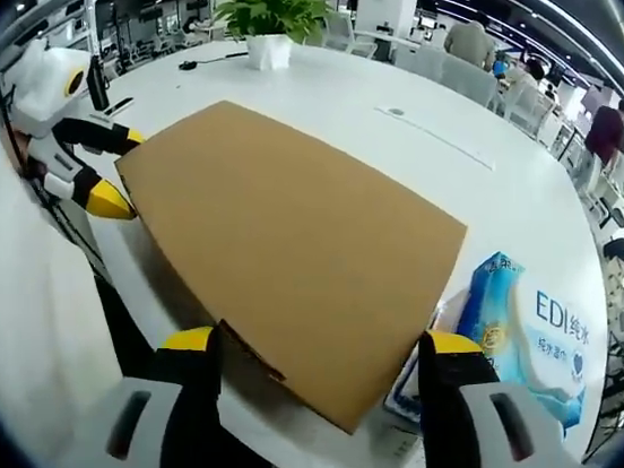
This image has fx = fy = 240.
Can you tell me which is farther away, pixel (x=208, y=61) or pixel (x=509, y=283)?
Pixel (x=208, y=61).
How far away from the viewer does pixel (x=461, y=197) sit in cm?
About 31.8 cm.
What distance separates pixel (x=172, y=305) from the camera in cm?
About 19.4 cm.
